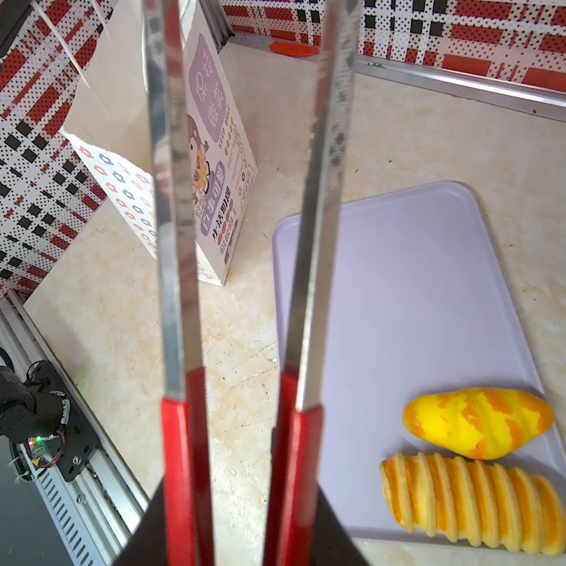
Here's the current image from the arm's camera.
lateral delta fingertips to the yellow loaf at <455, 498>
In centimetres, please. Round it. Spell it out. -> Twenty centimetres right
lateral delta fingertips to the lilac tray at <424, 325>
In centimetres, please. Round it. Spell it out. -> Twenty-three centimetres right
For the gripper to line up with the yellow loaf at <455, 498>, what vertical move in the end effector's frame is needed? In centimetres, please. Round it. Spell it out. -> Twenty-two centimetres down
